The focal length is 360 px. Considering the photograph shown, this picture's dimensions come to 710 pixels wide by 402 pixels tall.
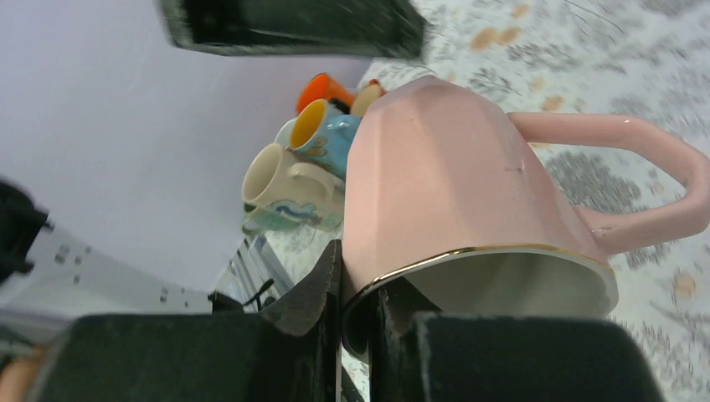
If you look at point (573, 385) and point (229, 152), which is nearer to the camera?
point (573, 385)

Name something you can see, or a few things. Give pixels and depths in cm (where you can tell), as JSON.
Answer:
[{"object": "pale pink faceted ceramic mug", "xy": [453, 184], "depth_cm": 9.9}, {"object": "loop handle", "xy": [661, 176]}]

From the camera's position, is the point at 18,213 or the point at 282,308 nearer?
the point at 282,308

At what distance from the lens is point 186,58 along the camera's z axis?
60.0cm

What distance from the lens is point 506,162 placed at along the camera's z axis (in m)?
0.108

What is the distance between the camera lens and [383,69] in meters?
0.664

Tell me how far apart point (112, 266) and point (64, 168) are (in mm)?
342

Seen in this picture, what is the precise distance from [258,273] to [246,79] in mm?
359

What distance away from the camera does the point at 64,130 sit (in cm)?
56.3

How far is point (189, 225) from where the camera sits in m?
0.717

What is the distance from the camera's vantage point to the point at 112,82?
56.8cm

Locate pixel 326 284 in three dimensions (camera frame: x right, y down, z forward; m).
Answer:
(-0.009, 0.021, 0.096)

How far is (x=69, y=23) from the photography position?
1.698 ft

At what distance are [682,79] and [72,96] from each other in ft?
2.495

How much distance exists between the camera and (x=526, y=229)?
8.7cm

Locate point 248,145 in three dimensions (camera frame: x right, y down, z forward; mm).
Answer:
(-215, -117, 708)

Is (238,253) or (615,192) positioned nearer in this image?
(615,192)

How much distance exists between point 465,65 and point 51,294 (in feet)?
1.759
